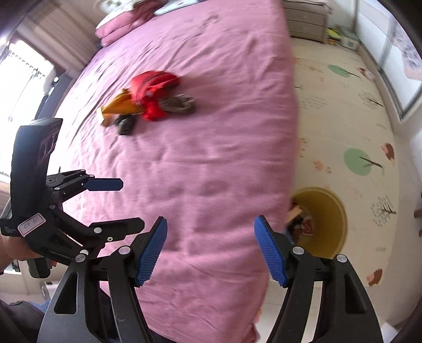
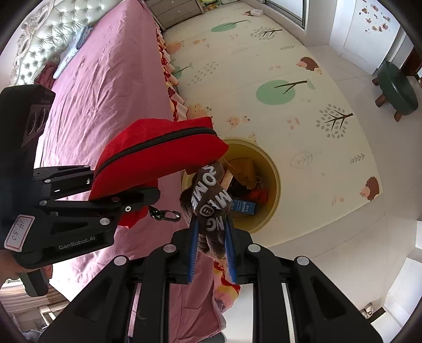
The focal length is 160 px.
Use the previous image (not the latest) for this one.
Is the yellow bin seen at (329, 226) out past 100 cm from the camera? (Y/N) N
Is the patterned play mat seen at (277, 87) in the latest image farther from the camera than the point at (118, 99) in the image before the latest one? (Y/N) Y
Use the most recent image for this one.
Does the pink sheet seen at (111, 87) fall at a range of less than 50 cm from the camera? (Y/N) Y
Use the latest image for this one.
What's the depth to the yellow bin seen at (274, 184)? About 44.2 cm
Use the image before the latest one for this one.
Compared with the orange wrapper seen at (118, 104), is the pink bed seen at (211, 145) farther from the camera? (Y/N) N
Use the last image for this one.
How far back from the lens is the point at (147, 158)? About 10.4 cm
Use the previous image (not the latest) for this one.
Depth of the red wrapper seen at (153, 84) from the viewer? About 30.9 cm
